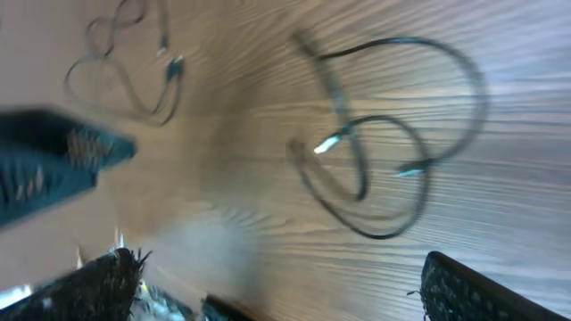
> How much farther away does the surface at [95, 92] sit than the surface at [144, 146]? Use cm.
Looks like 13.1 centimetres.
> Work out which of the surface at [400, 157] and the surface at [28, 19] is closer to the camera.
I'd say the surface at [400, 157].
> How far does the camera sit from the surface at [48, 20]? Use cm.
I'd say 71.3 centimetres.
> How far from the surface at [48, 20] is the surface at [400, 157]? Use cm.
Roughly 88.4 centimetres.
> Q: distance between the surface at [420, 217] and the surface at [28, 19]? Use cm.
They're about 93.1 centimetres apart.
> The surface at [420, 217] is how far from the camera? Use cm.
About 30.7 centimetres.
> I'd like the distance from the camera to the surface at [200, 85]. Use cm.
Roughly 50.2 centimetres.
